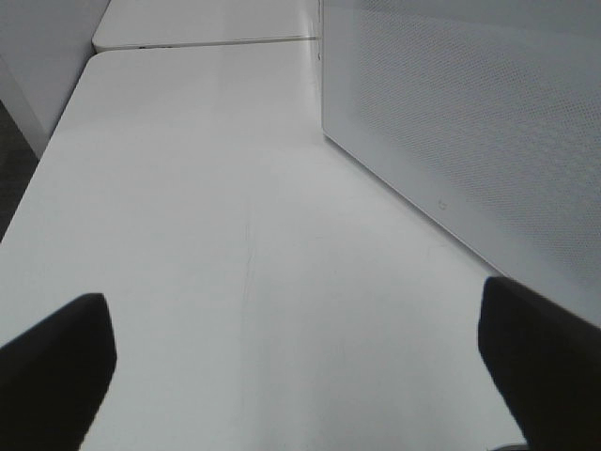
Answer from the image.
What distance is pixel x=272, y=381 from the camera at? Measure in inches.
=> The depth is 14.5 inches.
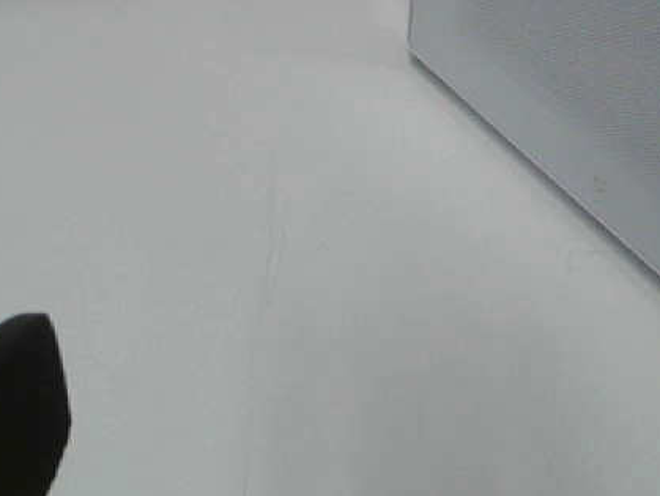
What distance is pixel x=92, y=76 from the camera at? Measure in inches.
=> The depth is 21.3 inches.
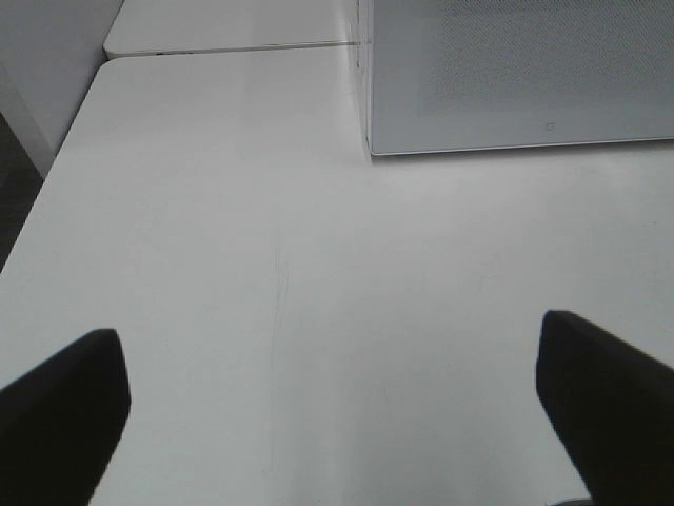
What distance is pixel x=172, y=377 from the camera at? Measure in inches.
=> The depth is 15.7 inches.
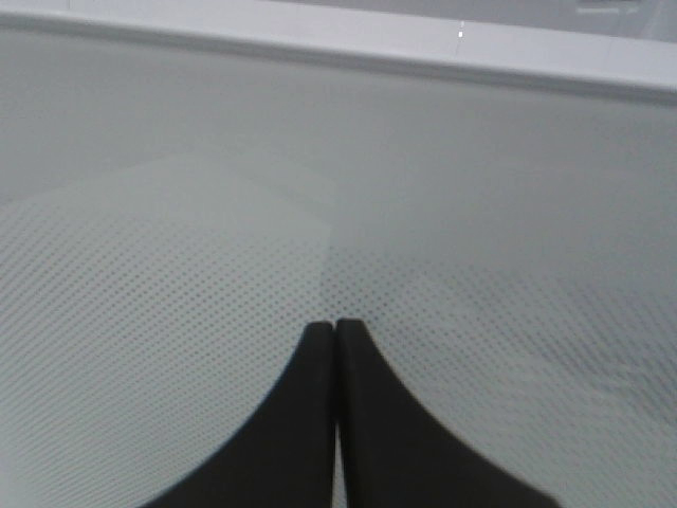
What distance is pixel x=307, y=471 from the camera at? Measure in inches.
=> The depth is 2.6 inches.
